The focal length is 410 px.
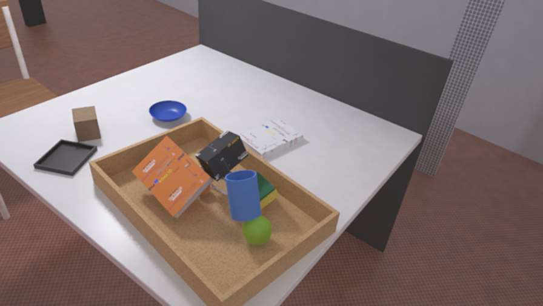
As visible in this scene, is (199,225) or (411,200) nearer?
(199,225)

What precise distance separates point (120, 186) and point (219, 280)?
44.4cm

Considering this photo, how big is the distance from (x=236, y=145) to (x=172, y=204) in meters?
0.24

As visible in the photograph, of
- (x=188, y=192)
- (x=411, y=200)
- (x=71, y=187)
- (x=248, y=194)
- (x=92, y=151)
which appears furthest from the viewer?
(x=411, y=200)

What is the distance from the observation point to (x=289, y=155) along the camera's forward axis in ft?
4.59

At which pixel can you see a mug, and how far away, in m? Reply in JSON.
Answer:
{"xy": [243, 195], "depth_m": 1.008}

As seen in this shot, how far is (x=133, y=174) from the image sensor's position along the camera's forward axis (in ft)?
4.11

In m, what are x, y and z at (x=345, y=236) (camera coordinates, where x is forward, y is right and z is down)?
(2.026, 0.366, 0.411)

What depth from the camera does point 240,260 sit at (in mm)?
1027

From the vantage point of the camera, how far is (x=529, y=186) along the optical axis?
2.46 metres

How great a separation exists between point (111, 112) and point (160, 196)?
1.900 ft

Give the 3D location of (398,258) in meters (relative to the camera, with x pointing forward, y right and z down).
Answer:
(1.941, 0.600, 0.497)

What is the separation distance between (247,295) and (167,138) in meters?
0.51

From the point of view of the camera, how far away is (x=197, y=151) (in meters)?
1.37

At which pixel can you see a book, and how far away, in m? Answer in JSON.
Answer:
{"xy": [172, 176], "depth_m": 1.123}

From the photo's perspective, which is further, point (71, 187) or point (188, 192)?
point (71, 187)

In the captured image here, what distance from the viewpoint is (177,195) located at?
1.09 metres

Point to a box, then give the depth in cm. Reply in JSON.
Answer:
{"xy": [86, 124], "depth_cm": 133.9}

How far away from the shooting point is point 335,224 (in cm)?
110.8

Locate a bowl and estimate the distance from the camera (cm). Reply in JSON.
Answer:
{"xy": [167, 110], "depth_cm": 155.6}

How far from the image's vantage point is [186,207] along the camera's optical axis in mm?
1094
